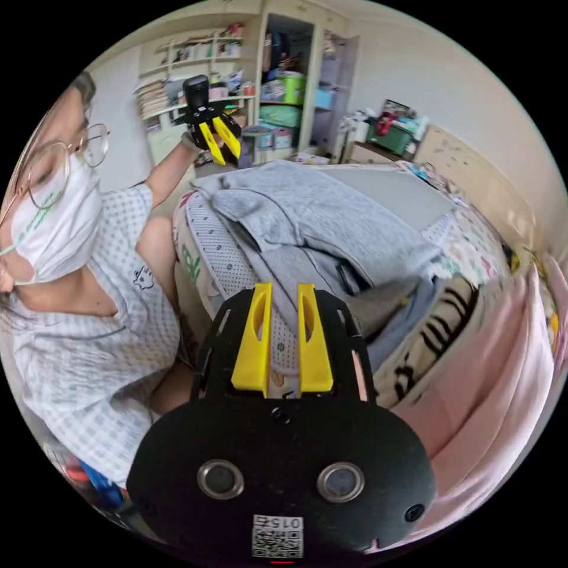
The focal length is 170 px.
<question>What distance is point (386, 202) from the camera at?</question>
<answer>Maybe 20.2 in.</answer>
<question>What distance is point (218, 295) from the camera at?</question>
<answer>Maybe 12.0 in.</answer>
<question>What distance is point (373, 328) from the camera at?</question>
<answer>Maybe 9.7 in.</answer>
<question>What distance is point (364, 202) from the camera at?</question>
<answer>Maybe 15.8 in.</answer>
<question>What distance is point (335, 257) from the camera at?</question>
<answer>Maybe 11.3 in.</answer>
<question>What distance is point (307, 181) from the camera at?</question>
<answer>Maybe 17.5 in.</answer>
